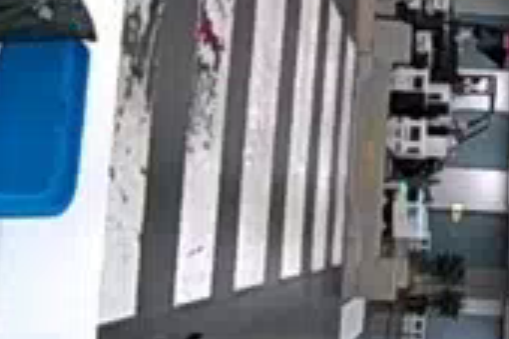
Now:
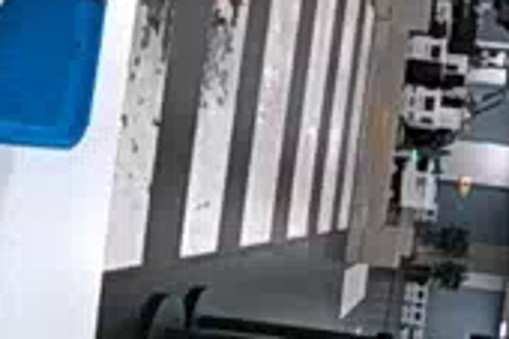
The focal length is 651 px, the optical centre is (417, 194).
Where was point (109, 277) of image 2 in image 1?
[104, 330]
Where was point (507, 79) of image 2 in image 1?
[491, 105]
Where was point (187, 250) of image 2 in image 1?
[181, 297]
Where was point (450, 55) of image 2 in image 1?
[433, 84]
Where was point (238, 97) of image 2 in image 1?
[224, 141]
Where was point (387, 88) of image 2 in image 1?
[373, 121]
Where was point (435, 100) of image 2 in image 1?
[421, 130]
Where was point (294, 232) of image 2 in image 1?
[288, 271]
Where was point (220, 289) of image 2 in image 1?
[216, 334]
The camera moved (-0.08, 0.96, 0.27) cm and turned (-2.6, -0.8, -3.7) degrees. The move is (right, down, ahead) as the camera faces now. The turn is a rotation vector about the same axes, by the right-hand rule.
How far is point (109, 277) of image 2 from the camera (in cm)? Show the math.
Match in image 1: (104, 330)
Lens distortion: small
Corrected for the turn = (104, 330) rotated by (2.6, 0.8, 3.7) degrees = (110, 279)
Parallax in y = 279 - 277 = 2 px, too small to triangulate
Estimated depth: about 207.0 cm
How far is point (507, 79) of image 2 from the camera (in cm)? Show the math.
Match in image 1: (491, 105)
Lens distortion: small
Corrected for the turn = (491, 105) rotated by (2.6, 0.8, 3.7) degrees = (507, 80)
Parallax in y = 80 - 79 = 1 px, too small to triangulate
Estimated depth: about 1222.7 cm
